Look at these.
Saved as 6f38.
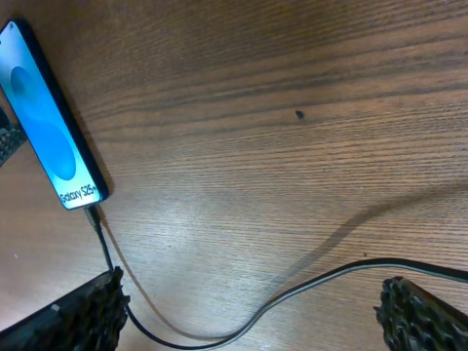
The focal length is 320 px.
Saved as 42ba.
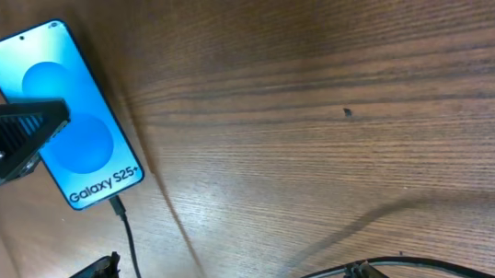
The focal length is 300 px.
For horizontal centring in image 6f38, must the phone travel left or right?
Right.
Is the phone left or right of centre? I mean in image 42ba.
Left.
